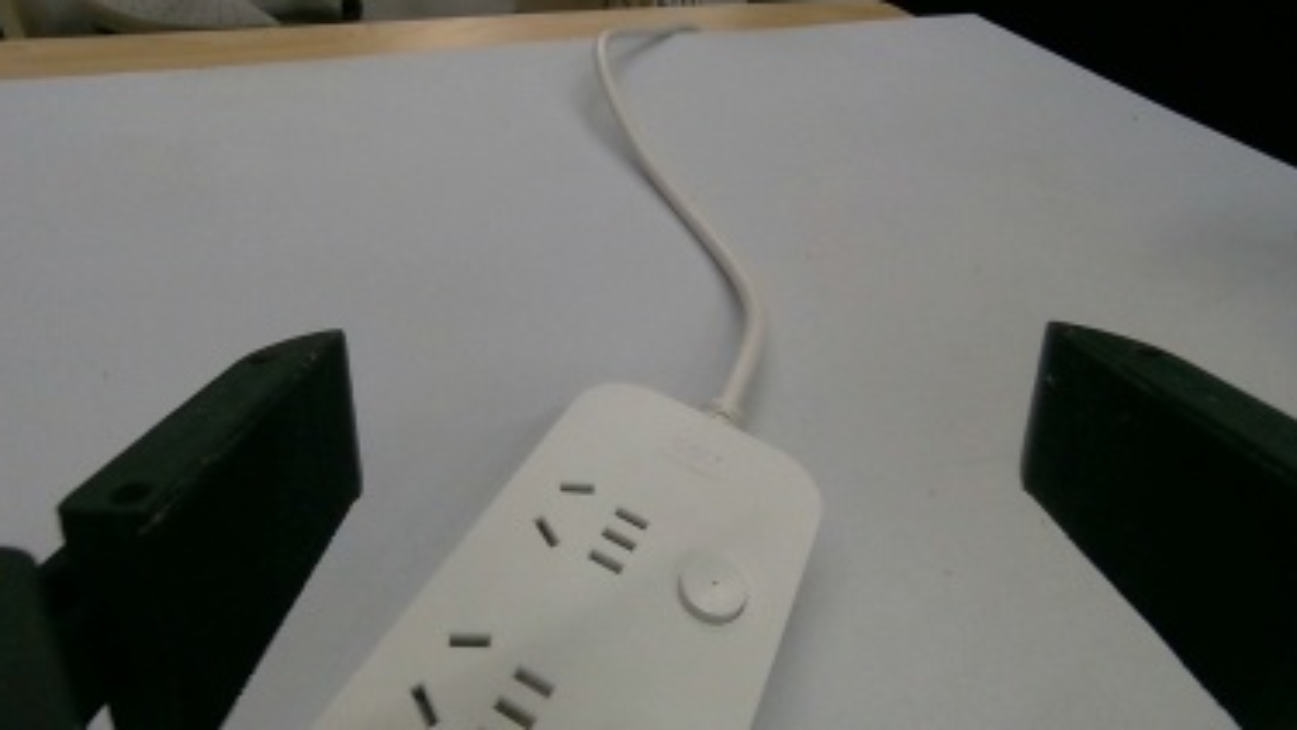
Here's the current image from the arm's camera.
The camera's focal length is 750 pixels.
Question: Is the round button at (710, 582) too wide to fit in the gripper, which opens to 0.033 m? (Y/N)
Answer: N

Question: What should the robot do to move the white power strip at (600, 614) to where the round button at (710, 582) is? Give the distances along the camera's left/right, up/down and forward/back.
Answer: 0.023 m right, 0.003 m up and 0.008 m forward

